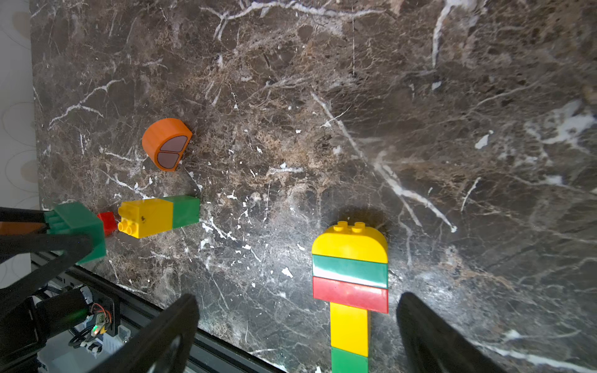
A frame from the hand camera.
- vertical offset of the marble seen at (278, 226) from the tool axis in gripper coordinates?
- down by 5.8 cm
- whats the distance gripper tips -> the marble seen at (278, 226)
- 14.6 cm
